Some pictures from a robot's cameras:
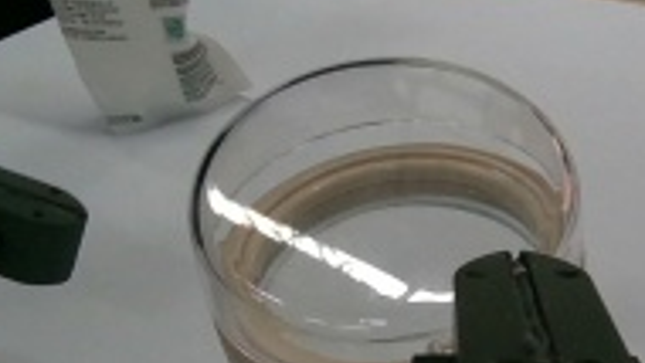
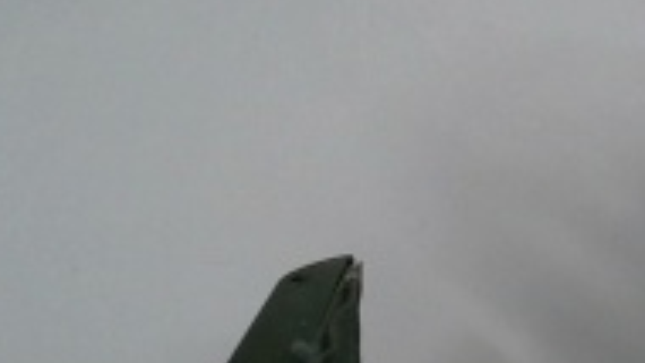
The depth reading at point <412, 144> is 15.8 centimetres.
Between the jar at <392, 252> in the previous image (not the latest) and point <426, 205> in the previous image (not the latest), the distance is 1.5 centimetres.
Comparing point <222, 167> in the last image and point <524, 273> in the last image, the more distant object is point <222, 167> in the last image.
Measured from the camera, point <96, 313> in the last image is 14.1 centimetres away.
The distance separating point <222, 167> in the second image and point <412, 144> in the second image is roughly 4.0 centimetres.
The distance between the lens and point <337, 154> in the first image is 17.8 centimetres.
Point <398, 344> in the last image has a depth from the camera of 12.5 centimetres.
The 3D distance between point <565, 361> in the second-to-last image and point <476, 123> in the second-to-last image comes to 10.1 centimetres.
